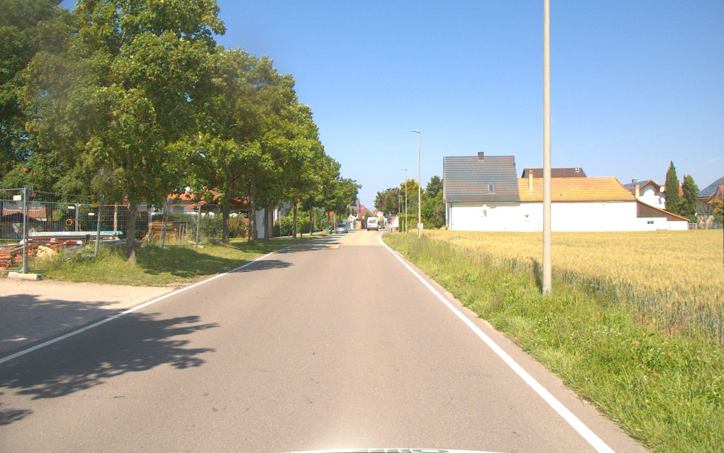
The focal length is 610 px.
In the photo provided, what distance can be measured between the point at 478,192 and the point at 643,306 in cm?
7073

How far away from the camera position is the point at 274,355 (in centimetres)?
699

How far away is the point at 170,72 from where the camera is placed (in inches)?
608

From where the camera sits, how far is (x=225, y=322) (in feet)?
30.7

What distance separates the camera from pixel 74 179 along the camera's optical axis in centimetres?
3865

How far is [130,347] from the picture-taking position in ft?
24.7

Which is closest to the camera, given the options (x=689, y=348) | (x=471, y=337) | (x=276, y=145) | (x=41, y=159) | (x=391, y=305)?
(x=689, y=348)

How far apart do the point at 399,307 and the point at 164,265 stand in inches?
440

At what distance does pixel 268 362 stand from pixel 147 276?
11.3 m

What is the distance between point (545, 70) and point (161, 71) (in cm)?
943

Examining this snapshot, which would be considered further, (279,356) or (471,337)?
(471,337)

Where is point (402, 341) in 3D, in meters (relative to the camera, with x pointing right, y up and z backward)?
(0.45, -1.48, -7.97)

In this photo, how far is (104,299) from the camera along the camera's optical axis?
1181 centimetres

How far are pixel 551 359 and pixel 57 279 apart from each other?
11.9m

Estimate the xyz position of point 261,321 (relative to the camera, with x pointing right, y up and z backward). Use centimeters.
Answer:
(-166, -147, -956)

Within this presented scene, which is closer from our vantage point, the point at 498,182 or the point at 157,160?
the point at 157,160

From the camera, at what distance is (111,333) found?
8.42 metres

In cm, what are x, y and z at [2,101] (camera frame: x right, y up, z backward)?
(-2295, 726, -3818)

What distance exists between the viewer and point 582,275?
12.0 meters

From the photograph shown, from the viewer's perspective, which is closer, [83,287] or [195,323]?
[195,323]

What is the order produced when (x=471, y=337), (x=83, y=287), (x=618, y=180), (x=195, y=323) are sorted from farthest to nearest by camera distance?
(x=618, y=180), (x=83, y=287), (x=195, y=323), (x=471, y=337)

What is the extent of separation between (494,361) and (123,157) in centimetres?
1335

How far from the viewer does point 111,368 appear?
21.1 ft
